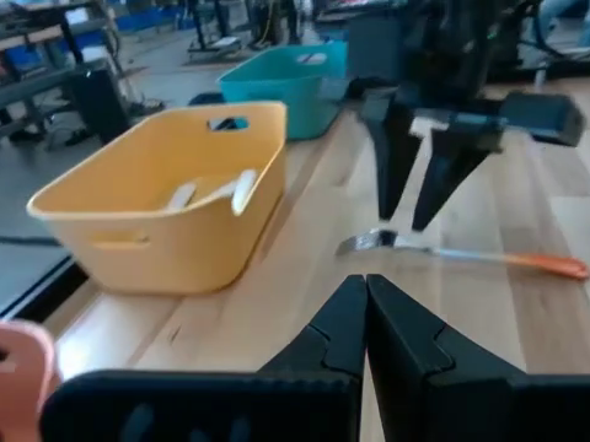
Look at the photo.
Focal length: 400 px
**Which is nearer in depth, the surface at (189, 157) or the surface at (483, 214)?**
The surface at (483, 214).

**Could you estimate how far the surface at (509, 324) is from the camera?**
22.4 centimetres.

**What is the distance between the camera and the surface at (180, 346)?**
25.9 centimetres.

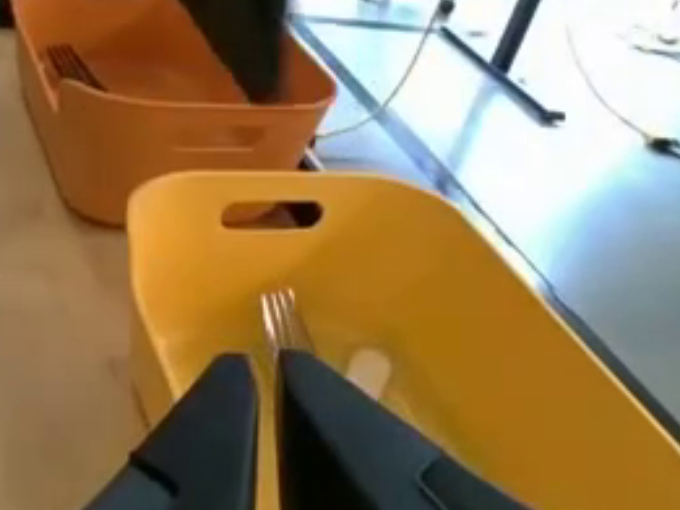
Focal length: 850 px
**Which is nearer in depth, the surface at (548, 115) or the surface at (24, 157)?**
The surface at (24, 157).

**Could you estimate how far the surface at (56, 240) is from the camera?**
39.3 centimetres.

**What is the distance between the camera and the surface at (141, 394)?**
32.3 centimetres.

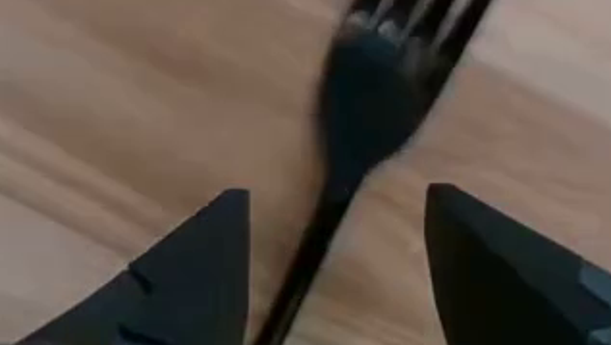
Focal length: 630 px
**Which is nearer in depth, the surface at (571, 286) or the surface at (309, 170)?**
The surface at (571, 286).

**Could you estimate how far the surface at (519, 110) is from the camera?**
12.5 centimetres.

**What is the distance between the camera and the surface at (492, 56)?**
12.2 centimetres.

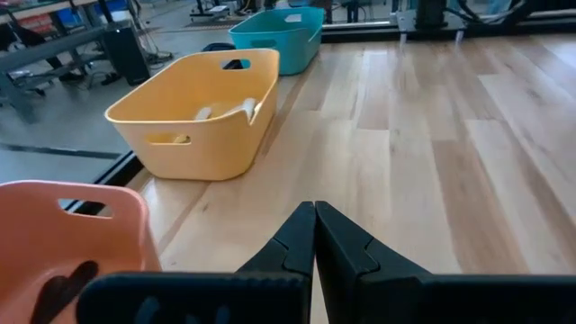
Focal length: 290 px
**Which is nearer in depth, the surface at (244, 121) or the surface at (85, 105)?**
The surface at (244, 121).

**Could you estimate how far the surface at (178, 170) is from the camera?**
29.4 centimetres.

**What is the distance between the camera and the surface at (204, 211)?**
27.4 centimetres.

